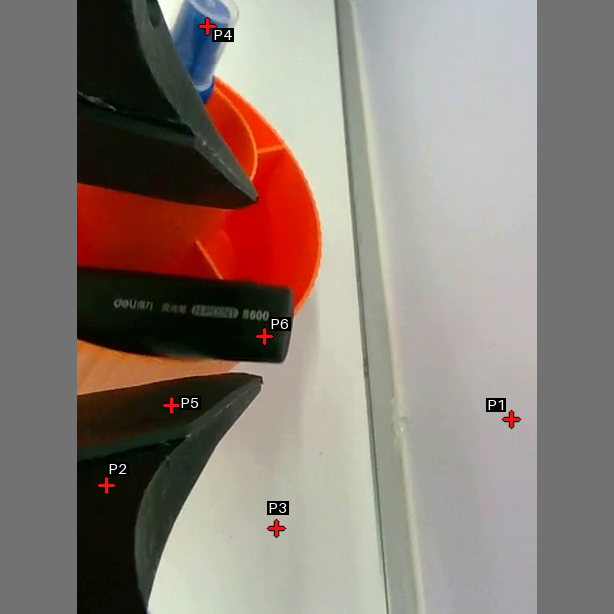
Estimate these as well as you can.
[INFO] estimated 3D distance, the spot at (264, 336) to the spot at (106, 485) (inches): 4
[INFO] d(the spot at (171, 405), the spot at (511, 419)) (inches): 9
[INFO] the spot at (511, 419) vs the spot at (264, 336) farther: spot at (511, 419)
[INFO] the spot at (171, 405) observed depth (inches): 4
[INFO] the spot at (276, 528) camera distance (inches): 10
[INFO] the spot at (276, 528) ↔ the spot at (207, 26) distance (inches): 9
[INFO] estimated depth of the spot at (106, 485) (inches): 2
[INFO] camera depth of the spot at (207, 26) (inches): 6
